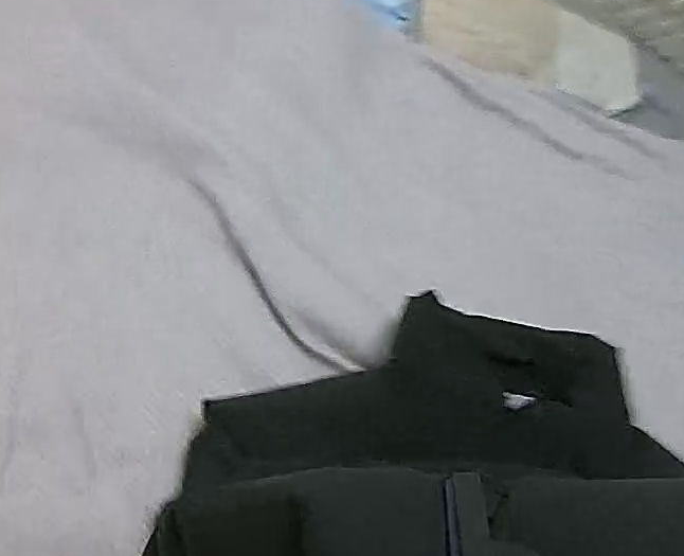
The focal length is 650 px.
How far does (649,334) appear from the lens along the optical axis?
26.90 inches

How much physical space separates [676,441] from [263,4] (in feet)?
2.302

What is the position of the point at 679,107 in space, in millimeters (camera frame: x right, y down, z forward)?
(611, -328, 1058)

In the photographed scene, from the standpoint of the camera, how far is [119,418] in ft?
1.343

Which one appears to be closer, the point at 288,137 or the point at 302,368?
the point at 302,368

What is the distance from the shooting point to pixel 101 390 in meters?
0.416

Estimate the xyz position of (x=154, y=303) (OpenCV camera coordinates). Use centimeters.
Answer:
(-14.4, 1.8, 48.2)

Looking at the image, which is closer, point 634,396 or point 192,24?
point 634,396

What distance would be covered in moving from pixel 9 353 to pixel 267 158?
1.029 ft

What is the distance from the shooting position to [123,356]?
17.35 inches

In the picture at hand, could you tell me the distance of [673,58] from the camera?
4.182 feet

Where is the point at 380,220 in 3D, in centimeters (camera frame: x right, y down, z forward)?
(3.7, -5.6, 63.3)

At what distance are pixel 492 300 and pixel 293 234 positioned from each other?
20.4cm

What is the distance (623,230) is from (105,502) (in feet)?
2.272

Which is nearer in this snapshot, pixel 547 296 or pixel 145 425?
pixel 145 425

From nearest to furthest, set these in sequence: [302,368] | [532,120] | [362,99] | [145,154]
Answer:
1. [302,368]
2. [145,154]
3. [362,99]
4. [532,120]

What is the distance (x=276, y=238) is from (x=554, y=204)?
15.00 inches

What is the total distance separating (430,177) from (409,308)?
9.90 inches

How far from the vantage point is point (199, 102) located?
63.2cm

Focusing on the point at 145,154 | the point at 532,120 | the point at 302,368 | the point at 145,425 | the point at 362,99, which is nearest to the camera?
the point at 145,425

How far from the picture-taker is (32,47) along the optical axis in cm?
59.7

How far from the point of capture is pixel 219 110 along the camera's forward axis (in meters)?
0.636

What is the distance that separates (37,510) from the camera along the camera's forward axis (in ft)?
1.149
